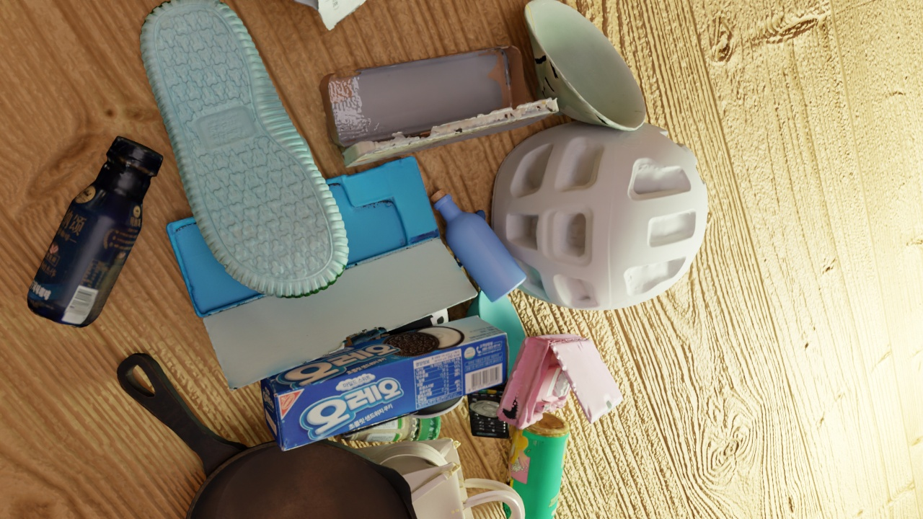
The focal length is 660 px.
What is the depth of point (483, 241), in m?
0.680
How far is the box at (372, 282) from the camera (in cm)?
62.6
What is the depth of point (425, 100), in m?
0.607
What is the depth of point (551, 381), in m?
0.669
